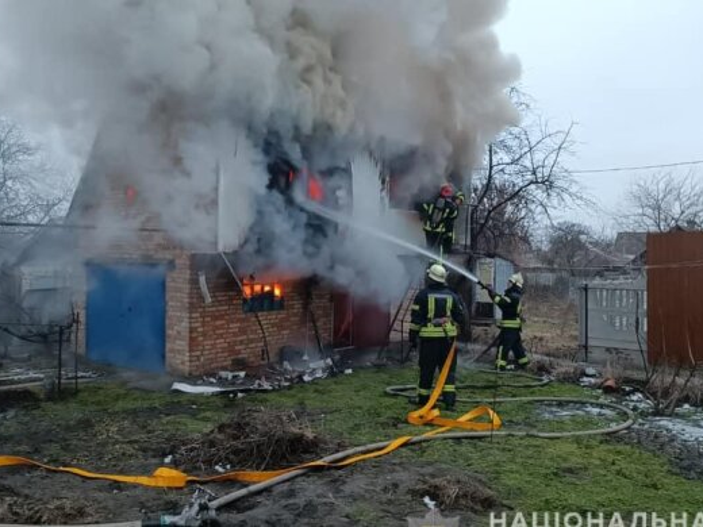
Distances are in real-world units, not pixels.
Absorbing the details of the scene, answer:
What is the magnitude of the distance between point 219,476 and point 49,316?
802 cm

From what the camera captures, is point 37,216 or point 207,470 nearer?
point 207,470

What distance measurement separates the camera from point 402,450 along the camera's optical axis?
6159 mm

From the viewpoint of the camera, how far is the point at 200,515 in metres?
4.04

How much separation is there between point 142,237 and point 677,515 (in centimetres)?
811

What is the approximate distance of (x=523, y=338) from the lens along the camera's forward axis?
1541 centimetres

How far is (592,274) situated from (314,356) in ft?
59.5

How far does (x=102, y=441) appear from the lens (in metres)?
6.33

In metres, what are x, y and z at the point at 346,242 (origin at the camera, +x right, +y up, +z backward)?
(-0.08, 0.36, -11.04)

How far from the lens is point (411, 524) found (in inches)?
170

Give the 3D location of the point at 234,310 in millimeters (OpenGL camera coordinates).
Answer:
(-1851, -738, -10143)

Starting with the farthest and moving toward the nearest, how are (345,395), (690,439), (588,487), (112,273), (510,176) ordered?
(510,176), (112,273), (345,395), (690,439), (588,487)

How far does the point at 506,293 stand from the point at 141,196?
616 centimetres

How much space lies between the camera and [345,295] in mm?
12229

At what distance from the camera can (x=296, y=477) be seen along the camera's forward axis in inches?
205

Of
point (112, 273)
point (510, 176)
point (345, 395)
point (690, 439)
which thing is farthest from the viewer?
point (510, 176)

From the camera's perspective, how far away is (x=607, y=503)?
491 centimetres

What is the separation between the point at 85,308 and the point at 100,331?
22.6 inches

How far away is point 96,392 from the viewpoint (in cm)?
863

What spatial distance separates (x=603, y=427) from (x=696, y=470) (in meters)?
1.52

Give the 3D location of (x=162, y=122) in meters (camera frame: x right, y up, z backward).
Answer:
(-2.67, 2.00, -9.04)

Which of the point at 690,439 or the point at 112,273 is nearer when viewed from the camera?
the point at 690,439

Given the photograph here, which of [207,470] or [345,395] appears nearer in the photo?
[207,470]
